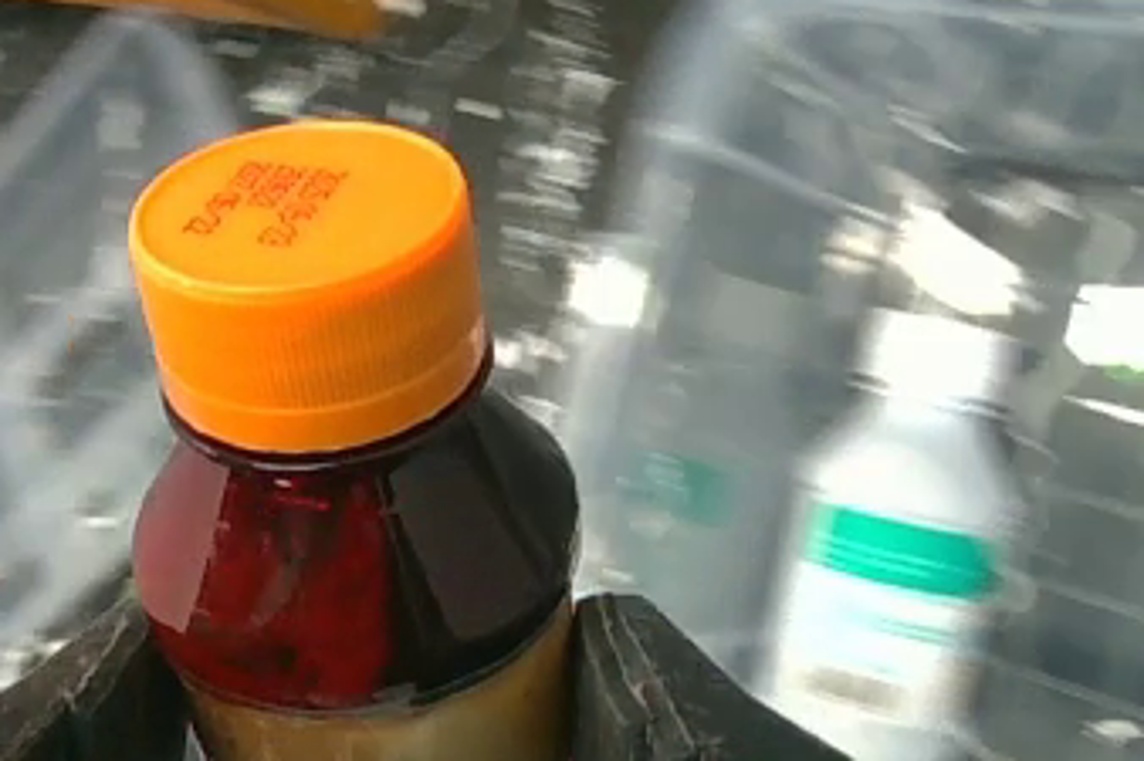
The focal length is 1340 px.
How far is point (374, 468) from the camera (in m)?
0.112
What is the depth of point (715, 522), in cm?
35.4
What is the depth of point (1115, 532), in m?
0.302
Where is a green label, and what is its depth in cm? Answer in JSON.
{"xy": [854, 542], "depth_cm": 29.0}
